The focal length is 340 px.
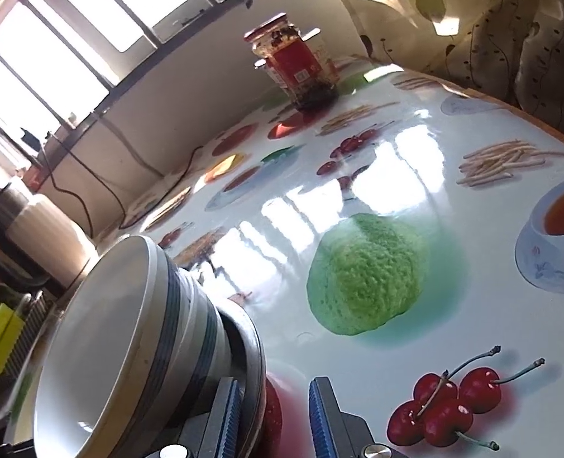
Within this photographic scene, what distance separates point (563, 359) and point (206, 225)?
0.333m

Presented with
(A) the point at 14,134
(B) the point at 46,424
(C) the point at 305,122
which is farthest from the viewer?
(A) the point at 14,134

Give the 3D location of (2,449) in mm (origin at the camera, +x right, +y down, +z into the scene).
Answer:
(-129, 92, 92)

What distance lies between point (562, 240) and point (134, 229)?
0.563 metres

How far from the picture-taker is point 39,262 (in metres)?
0.489

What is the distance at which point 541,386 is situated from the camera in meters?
0.089

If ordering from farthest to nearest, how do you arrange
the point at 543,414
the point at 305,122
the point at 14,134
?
the point at 14,134 → the point at 305,122 → the point at 543,414

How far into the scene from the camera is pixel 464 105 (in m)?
0.247

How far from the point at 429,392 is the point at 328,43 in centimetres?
65.3

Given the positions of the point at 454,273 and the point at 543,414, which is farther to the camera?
the point at 454,273

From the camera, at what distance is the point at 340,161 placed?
0.292 m

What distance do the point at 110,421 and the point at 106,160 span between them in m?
0.745

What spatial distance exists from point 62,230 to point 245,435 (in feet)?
1.868

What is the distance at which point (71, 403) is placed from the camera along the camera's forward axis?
138 millimetres

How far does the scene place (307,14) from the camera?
0.576m

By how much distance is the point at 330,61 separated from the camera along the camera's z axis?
49.0cm

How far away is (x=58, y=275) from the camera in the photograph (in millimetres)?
511

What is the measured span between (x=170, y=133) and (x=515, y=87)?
2.099 feet

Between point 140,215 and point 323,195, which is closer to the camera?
point 323,195

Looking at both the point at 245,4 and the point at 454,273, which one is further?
the point at 245,4

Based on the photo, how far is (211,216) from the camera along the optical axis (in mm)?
368

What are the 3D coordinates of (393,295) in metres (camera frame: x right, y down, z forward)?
(0.056, 0.031, 0.162)

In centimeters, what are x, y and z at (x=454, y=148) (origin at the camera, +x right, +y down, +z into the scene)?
(11.9, -6.1, 21.6)
